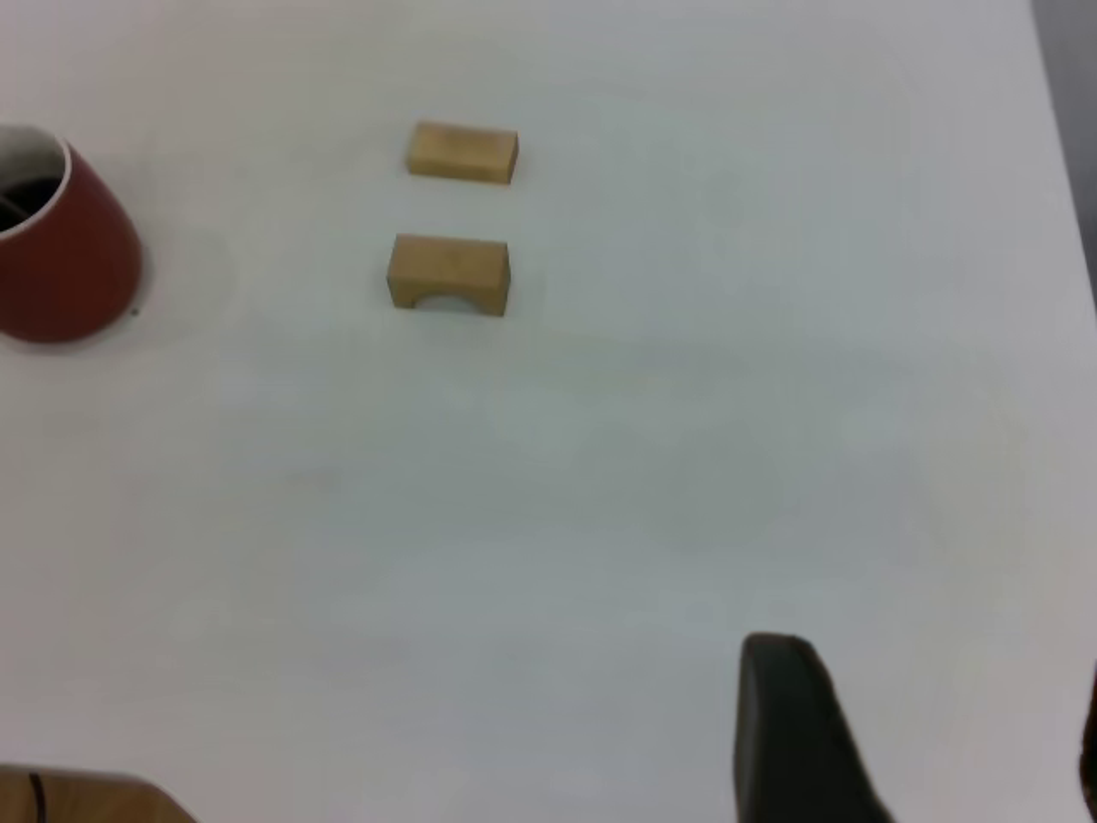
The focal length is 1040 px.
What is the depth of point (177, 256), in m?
0.581
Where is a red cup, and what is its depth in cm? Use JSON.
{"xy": [71, 247], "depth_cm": 51.1}
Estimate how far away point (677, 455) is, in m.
0.520
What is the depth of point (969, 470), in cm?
51.4
